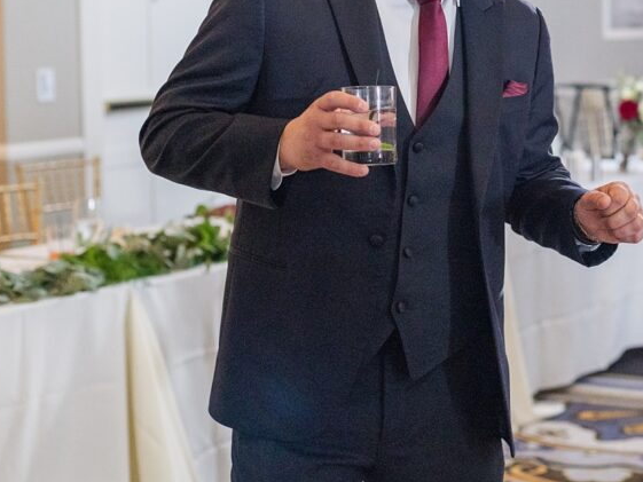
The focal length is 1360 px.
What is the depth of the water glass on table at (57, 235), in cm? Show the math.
Edges: (58, 206), (58, 256)
Physical size ≈ 14.1 cm
Size in the image = 256 - 206 = 50 px
Distance from the camera = focal length · physical size / size in the image = 1360 · 14.1 / 50 = 383.5 cm
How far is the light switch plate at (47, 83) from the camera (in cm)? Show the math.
Edges: (46, 67), (45, 103)
Physical size ≈ 15.4 cm
Size in the image = √((46 - 45)² + (103 - 67)²) = 36 px
Distance from the camera = focal length · physical size / size in the image = 1360 · 15.4 / 36 = 581.8 cm
